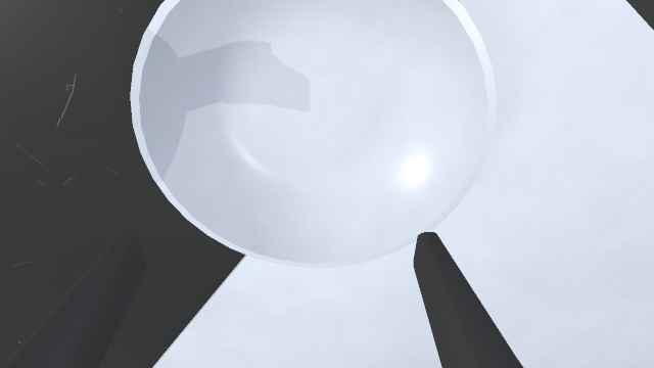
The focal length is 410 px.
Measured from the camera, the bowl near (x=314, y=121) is 7.0 in away.
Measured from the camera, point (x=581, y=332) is 10.5 in away.
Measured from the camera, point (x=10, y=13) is 6.3 in away.
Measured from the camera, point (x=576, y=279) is 9.4 in away.
